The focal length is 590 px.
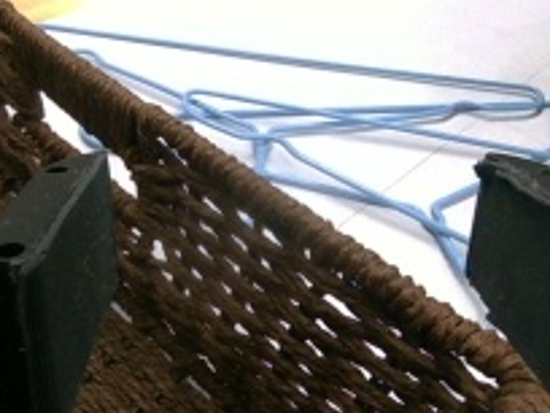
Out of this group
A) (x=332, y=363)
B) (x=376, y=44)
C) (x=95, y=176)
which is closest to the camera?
(x=95, y=176)

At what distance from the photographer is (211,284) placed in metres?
0.207

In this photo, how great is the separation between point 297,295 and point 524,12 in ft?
1.600

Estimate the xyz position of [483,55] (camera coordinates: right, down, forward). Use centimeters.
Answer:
(17.1, -12.3, 49.4)

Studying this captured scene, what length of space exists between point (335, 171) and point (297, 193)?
32mm

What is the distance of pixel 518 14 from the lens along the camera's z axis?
1.818 feet

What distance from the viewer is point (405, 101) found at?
0.433m

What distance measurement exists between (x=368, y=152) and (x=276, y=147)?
59 mm

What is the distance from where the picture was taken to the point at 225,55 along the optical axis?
452mm

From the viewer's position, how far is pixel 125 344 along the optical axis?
256 millimetres

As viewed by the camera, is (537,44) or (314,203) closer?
(314,203)

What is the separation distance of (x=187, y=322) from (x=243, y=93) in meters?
0.227

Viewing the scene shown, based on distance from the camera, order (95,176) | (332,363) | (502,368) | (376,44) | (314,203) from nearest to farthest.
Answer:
(95,176) → (502,368) → (332,363) → (314,203) → (376,44)

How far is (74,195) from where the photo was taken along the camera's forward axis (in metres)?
0.095

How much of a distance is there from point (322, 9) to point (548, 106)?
0.676 ft

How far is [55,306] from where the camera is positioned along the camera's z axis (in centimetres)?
8.3

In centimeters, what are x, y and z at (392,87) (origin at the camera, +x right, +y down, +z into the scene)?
(8.7, -8.7, 44.5)

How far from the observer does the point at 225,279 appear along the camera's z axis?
0.201 m

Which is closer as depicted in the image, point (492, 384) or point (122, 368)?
point (492, 384)

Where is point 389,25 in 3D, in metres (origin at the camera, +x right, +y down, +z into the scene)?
(0.098, -0.154, 0.516)

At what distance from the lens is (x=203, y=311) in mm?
215

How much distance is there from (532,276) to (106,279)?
0.249ft

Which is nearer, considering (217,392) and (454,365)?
(454,365)
